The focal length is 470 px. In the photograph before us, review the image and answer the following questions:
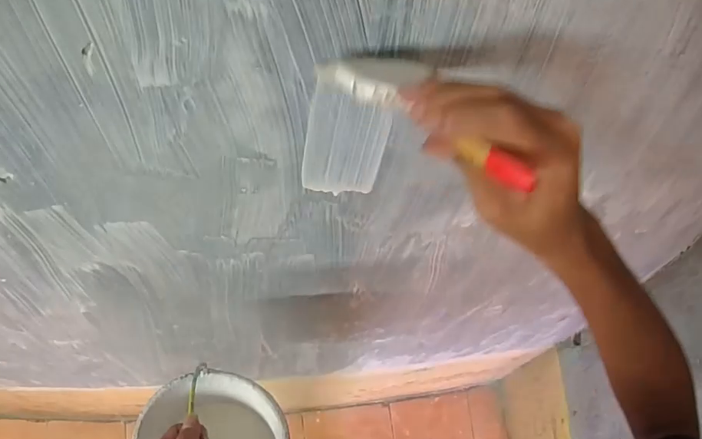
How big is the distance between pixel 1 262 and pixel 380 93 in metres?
0.480

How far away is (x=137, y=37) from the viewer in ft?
0.894

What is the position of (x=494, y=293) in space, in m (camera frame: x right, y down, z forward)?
(0.269, 0.129, 0.837)

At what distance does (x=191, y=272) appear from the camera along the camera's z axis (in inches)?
22.07

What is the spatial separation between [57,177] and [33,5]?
7.28 inches

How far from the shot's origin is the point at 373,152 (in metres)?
0.430

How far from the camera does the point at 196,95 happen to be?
12.96 inches

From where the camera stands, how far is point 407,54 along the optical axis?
339 millimetres

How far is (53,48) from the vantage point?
25.7cm

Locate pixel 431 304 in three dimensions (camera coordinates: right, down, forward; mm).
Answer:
(142, 143, 804)

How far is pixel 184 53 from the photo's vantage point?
0.295 metres

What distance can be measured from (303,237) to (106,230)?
219 millimetres

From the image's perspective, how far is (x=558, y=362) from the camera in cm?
135.5

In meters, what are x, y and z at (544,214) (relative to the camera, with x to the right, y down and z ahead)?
(0.111, -0.004, 0.253)

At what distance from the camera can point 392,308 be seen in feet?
2.595
